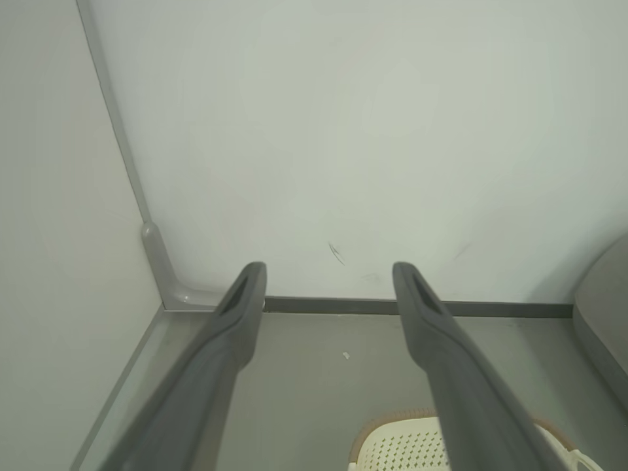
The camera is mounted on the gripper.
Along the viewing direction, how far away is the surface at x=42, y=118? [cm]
36.2
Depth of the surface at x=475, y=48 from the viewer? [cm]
41.0
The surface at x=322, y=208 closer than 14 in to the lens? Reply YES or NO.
NO
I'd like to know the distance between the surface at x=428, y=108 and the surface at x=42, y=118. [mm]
490
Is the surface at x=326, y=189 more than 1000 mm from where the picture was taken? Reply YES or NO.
NO
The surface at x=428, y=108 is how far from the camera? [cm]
46.3
